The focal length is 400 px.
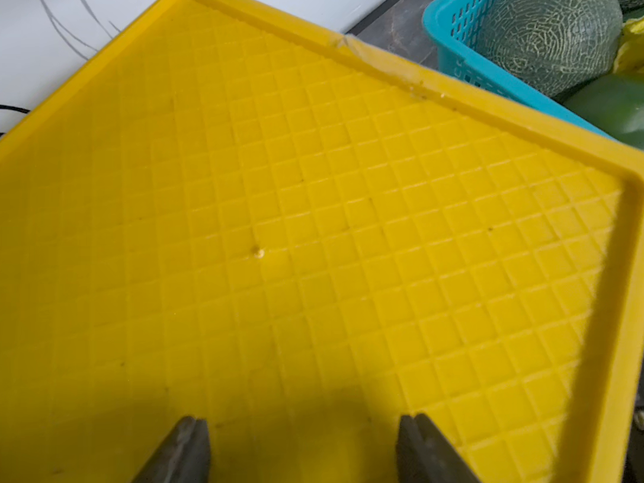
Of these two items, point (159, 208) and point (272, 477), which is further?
point (159, 208)

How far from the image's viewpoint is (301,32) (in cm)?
15.4

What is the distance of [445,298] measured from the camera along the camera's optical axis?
116 millimetres

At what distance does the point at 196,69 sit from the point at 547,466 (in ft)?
0.525

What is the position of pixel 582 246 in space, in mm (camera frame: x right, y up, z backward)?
(77, -1, -123)

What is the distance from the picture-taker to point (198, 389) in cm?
10.5

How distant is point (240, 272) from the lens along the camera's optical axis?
0.118 metres

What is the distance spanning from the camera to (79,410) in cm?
10.2

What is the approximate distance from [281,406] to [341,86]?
0.344ft

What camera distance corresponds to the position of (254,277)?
0.117m

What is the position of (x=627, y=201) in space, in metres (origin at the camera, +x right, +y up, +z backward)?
(0.096, 0.012, -0.129)

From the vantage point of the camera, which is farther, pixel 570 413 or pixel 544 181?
pixel 544 181

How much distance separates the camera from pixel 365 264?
120mm

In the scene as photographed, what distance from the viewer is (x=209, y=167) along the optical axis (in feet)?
0.434

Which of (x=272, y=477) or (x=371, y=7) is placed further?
(x=371, y=7)

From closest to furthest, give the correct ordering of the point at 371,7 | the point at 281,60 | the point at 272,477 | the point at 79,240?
the point at 272,477, the point at 79,240, the point at 281,60, the point at 371,7

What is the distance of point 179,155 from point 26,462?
8.9 cm

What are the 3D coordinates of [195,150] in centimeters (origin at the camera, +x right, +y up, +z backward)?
(-4.5, 3.0, -13.5)

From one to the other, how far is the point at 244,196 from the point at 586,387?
106mm

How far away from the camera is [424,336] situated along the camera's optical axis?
111mm

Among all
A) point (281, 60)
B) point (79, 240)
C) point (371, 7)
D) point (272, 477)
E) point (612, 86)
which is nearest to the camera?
point (272, 477)

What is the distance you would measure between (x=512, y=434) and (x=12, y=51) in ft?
1.092

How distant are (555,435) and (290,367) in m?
0.066
